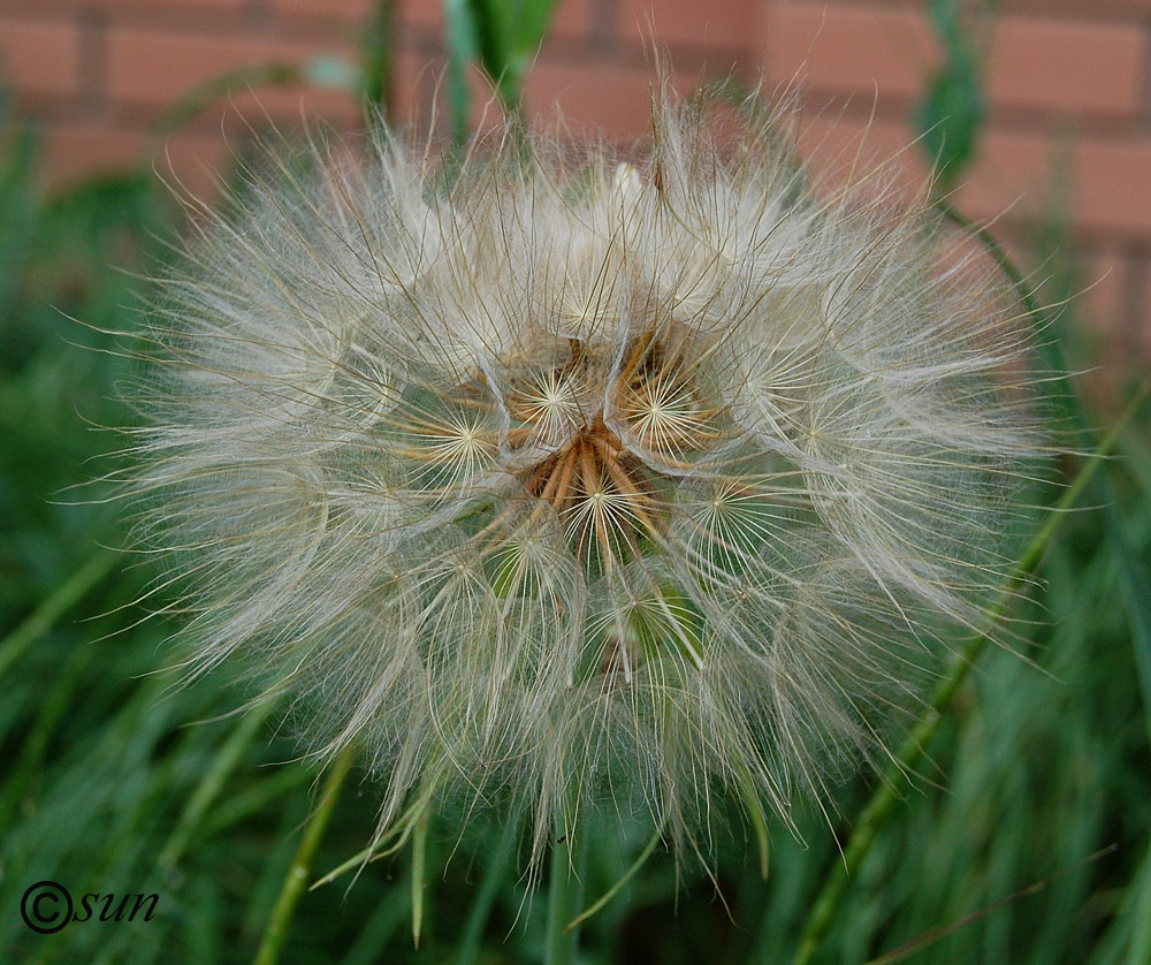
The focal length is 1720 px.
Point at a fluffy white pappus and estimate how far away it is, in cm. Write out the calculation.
Location: (582, 461)
Endpoints: (140, 433), (1018, 488)
Size in pixels = √((1018 - 140)² + (488 - 433)²) = 880 px
Actual size ≈ 10.1 cm
Depth = focal length × actual size / size in pixels = 1720 × 10.1 / 880 = 19.7 cm
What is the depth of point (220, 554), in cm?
20.0
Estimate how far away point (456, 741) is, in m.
0.191
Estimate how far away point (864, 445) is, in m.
0.200
